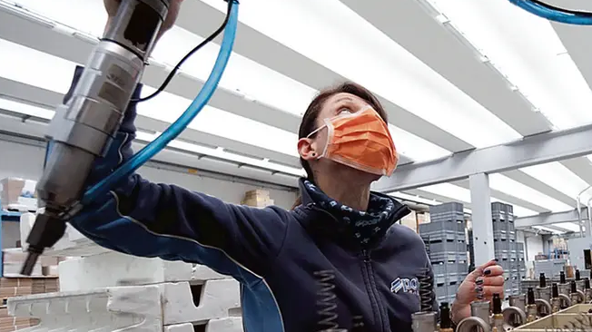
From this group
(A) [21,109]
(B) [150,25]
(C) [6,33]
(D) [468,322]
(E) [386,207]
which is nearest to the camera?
(B) [150,25]

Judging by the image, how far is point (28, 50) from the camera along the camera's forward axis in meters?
3.64

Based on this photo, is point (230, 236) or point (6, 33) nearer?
point (230, 236)

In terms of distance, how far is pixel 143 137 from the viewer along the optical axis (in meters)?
5.18

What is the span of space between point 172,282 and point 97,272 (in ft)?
1.33

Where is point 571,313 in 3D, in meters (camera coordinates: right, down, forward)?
(0.73, 0.39, 1.38)

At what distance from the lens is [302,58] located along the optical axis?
361 cm

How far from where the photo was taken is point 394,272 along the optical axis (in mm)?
1185

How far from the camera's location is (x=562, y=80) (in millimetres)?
4436

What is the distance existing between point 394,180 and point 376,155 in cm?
582

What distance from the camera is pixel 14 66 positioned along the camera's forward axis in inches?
147

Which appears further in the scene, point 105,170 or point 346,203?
point 346,203

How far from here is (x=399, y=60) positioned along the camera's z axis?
12.8 feet

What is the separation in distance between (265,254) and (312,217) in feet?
0.50

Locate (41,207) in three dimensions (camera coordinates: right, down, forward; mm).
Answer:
(-237, 38, 505)

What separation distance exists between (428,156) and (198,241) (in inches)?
235

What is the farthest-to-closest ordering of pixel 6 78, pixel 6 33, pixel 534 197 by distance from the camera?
pixel 534 197 → pixel 6 78 → pixel 6 33

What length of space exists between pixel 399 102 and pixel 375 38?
1.09 m

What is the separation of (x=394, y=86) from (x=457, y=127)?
1.55 metres

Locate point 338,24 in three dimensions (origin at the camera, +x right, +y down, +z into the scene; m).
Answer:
(0.27, -0.90, 3.36)

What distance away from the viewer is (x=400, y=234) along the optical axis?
130 centimetres

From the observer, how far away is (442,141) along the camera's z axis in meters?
5.80
